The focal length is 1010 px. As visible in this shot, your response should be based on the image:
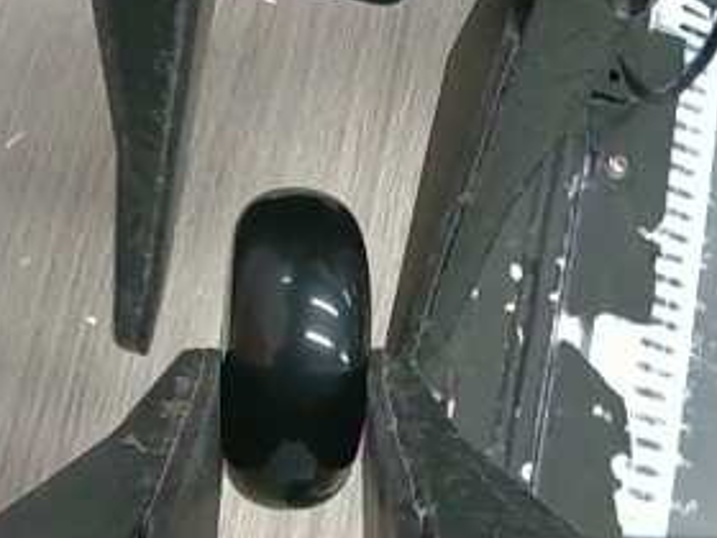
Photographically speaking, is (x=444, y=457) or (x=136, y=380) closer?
(x=444, y=457)

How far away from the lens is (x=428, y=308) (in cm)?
16.4

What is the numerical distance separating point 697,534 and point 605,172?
16.3cm

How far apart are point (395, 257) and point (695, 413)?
154 mm

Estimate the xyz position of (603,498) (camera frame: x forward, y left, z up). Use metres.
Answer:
(0.431, -0.103, -0.097)

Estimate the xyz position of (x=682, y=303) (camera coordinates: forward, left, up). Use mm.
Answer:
(465, -146, -16)

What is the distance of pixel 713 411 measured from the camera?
1.506 feet

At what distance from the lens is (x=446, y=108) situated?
0.576 ft

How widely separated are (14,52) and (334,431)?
32.5 centimetres

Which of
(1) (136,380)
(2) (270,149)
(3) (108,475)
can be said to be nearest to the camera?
(3) (108,475)

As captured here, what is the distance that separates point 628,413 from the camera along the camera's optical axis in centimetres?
44.3

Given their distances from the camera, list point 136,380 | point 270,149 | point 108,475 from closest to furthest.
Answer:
point 108,475 < point 136,380 < point 270,149

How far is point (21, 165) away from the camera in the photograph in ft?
1.242

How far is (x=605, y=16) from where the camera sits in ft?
0.461

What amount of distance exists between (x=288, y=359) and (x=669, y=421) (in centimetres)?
35.2

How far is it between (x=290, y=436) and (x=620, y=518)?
330 millimetres

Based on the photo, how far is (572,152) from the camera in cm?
46.2

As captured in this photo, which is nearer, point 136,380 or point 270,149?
point 136,380

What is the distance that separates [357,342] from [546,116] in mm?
44

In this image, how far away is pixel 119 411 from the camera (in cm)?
37.3

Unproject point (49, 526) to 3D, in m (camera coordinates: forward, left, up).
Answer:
(0.079, 0.025, -0.020)

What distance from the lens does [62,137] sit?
0.386 metres

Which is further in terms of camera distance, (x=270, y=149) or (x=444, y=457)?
(x=270, y=149)
